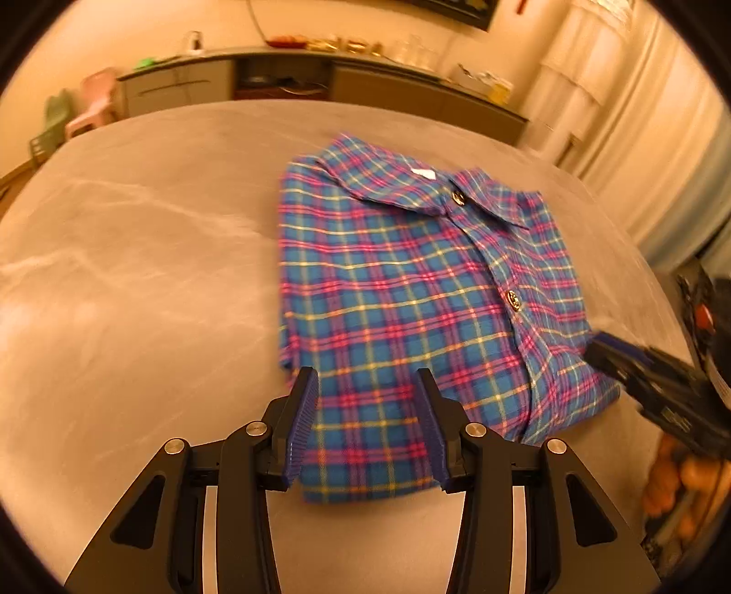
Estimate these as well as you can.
In this image, the surface at 480,326 is behind the surface at 207,454 by roughly 0.082m.
The camera sees the surface at 533,448 at a depth of 0.070m.
Between the surface at 418,468 and the surface at 587,401, the one more in the foreground is the surface at 418,468.
The distance between the lens and the surface at 163,434 is 0.111m.
distance from the surface at 207,454 to the surface at 587,401 is roughly 0.217m
The surface at 422,467 has a depth from the camera of 0.119m.
